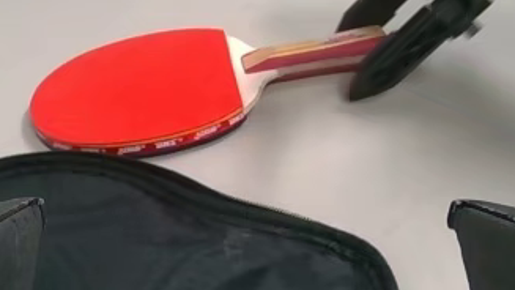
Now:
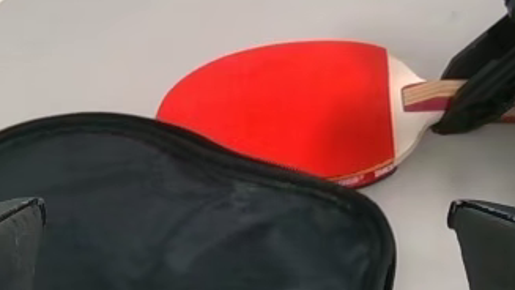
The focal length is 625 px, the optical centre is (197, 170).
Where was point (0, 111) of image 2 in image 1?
out of view
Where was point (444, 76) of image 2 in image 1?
moved
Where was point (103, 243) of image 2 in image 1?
out of view
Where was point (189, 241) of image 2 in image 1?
out of view
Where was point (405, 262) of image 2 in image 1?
out of view
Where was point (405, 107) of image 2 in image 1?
moved
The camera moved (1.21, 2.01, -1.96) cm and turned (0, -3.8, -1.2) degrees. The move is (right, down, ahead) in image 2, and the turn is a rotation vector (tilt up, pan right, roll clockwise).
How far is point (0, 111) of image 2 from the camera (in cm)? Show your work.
In image 1: out of view, so can't triangulate
Estimated depth ≈ 44.8 cm
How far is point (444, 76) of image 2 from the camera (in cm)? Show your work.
In image 1: it moved, so can't triangulate
Estimated depth ≈ 37.3 cm
